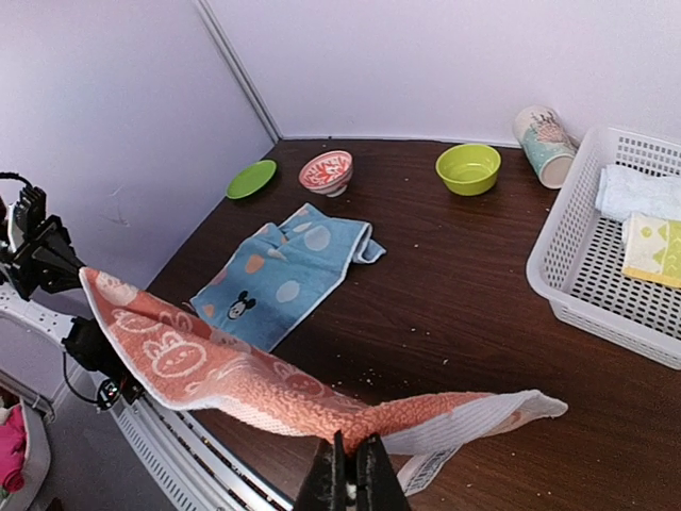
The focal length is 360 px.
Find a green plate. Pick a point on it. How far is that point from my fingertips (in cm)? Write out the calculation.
Where the fingertips would meet: pixel (351, 446), depth ≈ 9.2 cm
Green plate: pixel (253, 176), depth ≈ 91.7 cm
Forward = object depth - fingertip depth = 91.7 - 9.2 = 82.5 cm
Right of the fingertips ≈ -24.4 cm
Down from the fingertips ≈ -25.7 cm
Straight-line distance = sqrt(forward^2 + right^2 + down^2) = sqrt(82.5^2 + (-24.4)^2 + (-25.7)^2) = 89.8 cm
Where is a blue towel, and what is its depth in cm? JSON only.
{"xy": [280, 274], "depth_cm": 64.1}
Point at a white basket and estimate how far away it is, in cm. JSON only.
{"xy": [576, 261], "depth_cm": 42.2}
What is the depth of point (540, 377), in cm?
36.4
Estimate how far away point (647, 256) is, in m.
0.350
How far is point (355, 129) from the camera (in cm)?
88.8
